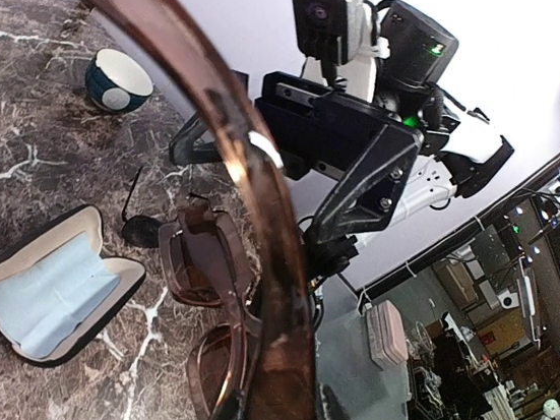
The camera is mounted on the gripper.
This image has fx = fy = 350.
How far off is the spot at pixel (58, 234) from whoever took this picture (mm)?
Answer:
271 millimeters
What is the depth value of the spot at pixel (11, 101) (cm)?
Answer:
33.1 centimeters
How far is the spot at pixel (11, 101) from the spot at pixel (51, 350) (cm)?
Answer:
31.3 centimeters
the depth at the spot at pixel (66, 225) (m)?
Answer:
0.277 meters
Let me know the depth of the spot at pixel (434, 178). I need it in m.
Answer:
0.525 meters
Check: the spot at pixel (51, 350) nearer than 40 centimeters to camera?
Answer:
Yes
